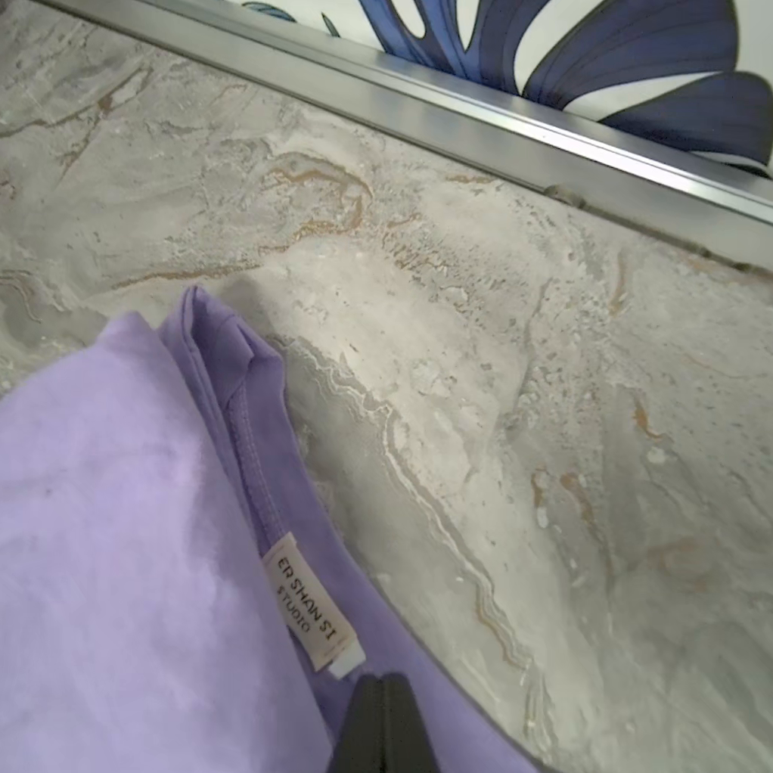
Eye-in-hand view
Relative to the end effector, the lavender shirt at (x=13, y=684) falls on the left.
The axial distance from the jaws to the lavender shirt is 0.03 metres.
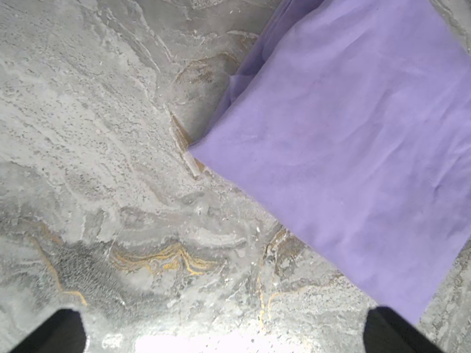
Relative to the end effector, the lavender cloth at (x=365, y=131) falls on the right.
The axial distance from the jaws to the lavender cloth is 0.16 metres.
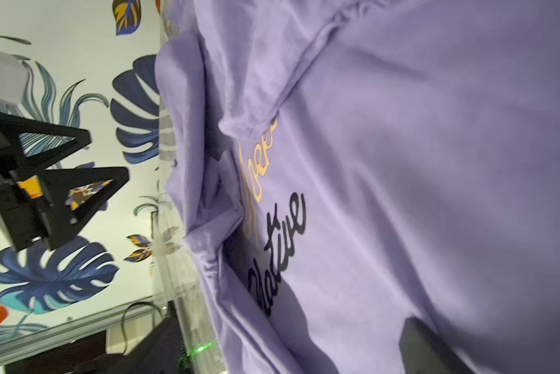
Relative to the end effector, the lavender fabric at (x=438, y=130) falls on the right.
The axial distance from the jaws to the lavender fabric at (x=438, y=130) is 0.01 metres.
